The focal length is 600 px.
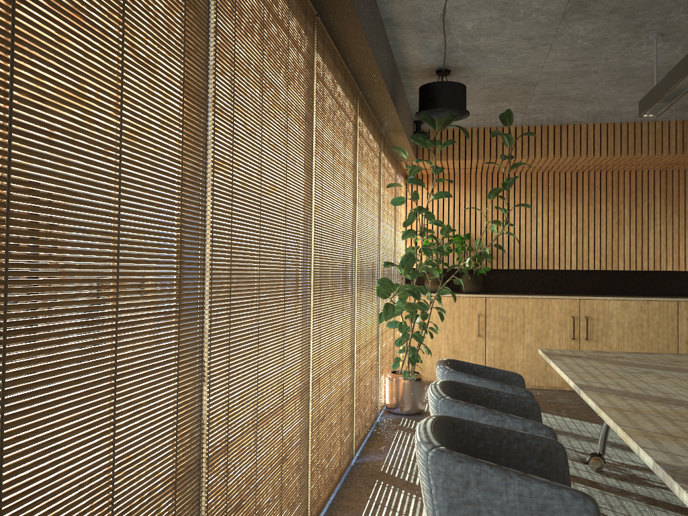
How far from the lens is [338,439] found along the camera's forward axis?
13.9ft

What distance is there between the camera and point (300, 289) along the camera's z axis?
3.23m

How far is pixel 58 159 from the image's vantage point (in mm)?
1293

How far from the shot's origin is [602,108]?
691 cm

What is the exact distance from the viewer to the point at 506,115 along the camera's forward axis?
245 inches

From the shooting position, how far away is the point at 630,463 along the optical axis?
495 cm

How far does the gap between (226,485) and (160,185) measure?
1.17 metres

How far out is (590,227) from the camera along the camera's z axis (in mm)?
8626

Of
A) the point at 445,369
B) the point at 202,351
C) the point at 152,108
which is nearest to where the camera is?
the point at 152,108

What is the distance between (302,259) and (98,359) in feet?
6.15

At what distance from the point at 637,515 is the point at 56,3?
4.23 meters

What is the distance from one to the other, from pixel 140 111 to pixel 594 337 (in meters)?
7.64

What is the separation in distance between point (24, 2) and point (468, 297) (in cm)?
761

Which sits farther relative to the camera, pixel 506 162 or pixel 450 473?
pixel 506 162

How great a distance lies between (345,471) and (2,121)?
3.92 m

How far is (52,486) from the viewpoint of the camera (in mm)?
1280

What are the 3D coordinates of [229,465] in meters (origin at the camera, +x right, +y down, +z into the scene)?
(-0.43, 0.78, 2.26)

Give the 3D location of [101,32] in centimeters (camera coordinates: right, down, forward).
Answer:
(-59, -55, 145)

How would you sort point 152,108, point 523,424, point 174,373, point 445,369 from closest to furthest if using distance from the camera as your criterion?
point 152,108, point 174,373, point 523,424, point 445,369

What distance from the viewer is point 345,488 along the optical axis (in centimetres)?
428

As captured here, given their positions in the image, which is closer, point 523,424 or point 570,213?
point 523,424

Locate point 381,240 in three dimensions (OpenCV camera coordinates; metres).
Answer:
(0.41, -0.19, 6.45)

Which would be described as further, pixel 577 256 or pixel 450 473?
pixel 577 256
